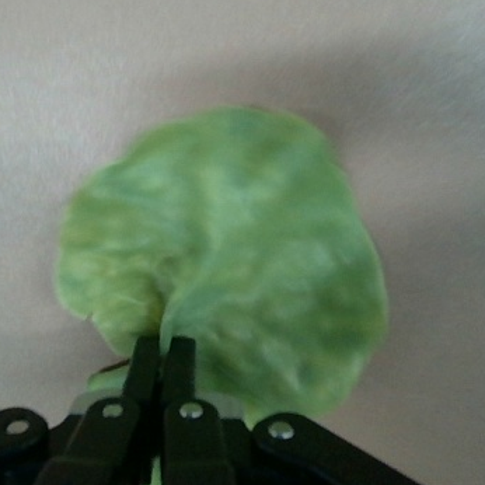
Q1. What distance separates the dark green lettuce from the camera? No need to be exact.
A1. 15 cm

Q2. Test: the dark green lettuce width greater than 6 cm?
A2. Yes

